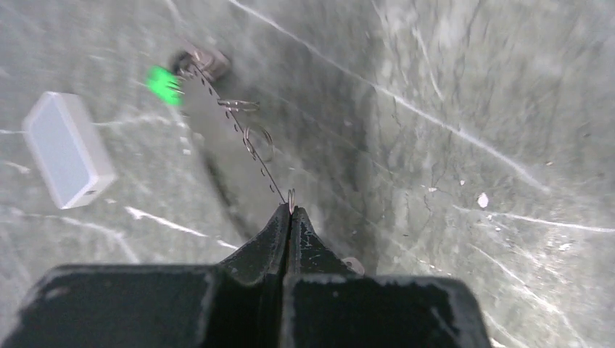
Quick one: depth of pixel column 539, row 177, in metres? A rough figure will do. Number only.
0.17
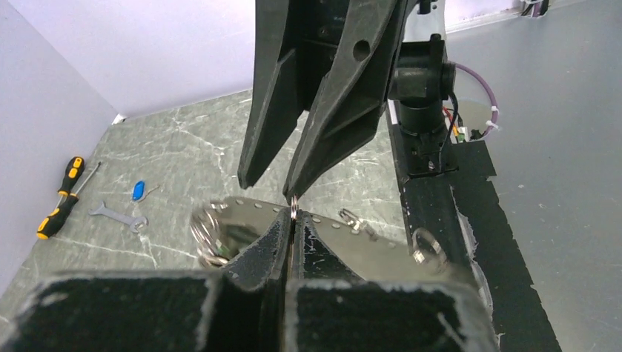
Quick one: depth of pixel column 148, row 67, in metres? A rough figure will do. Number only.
0.77
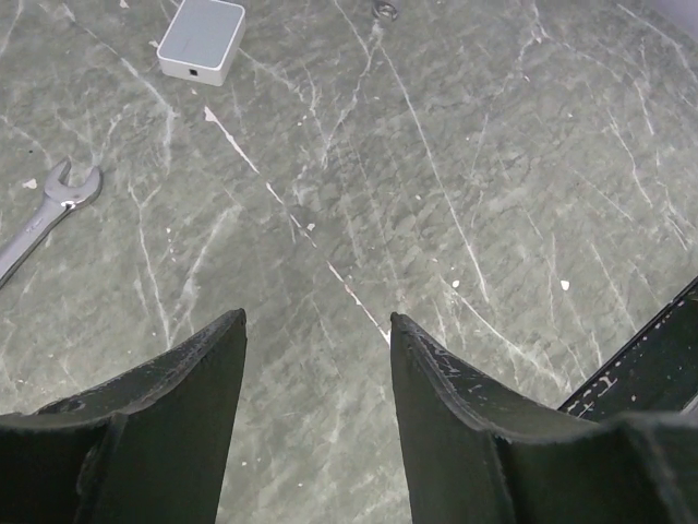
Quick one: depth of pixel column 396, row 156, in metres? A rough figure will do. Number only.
0.49
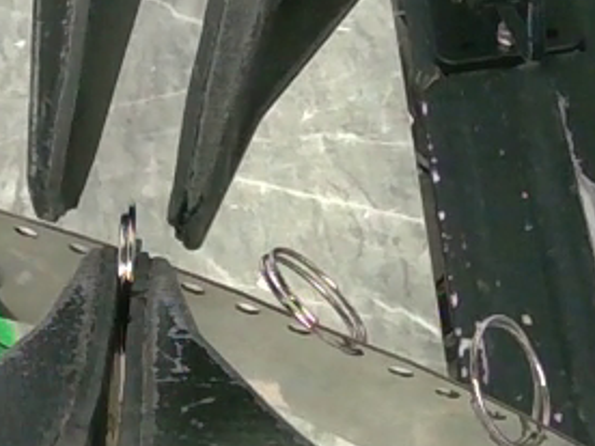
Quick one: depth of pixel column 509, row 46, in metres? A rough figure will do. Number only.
0.46
